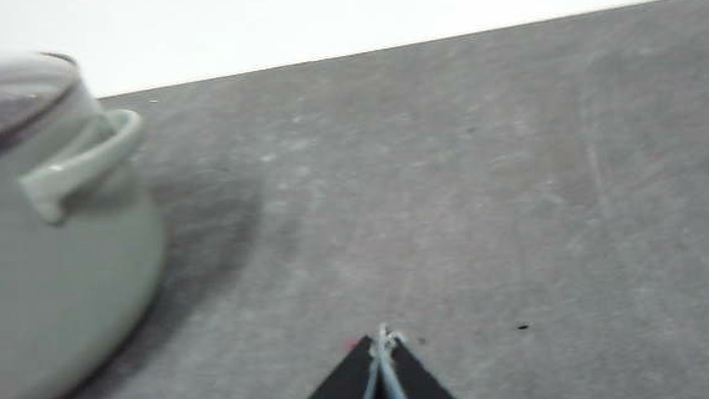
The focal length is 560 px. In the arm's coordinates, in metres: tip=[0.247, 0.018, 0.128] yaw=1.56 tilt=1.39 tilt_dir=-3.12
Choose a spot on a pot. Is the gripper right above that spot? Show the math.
Pot: at (72, 238)
Spot straight below the gripper: below the image
Error right in the image ≈ -0.156 m
Error up in the image ≈ 0.133 m
Image right, in the arm's axes = (cos(yaw), sin(yaw)) = (cos(1.56), sin(1.56)) = (0.011, 1.000)
Image up, in the arm's axes = (-sin(yaw), cos(yaw)) = (-1.000, 0.011)
Move = error right * image right + error up * image up = -0.156 * (0.011, 1.000) + 0.133 * (-1.000, 0.011) = (-0.135, -0.155) m
Target = tip + move = (0.247, 0.018) + (-0.135, -0.155) = (0.112, -0.137) m
Length of the move = sqrt((-0.135)^2 + (-0.155)^2) = 0.206 m
Lined up (within 0.02 m)? 0.206 >= 0.02, so no
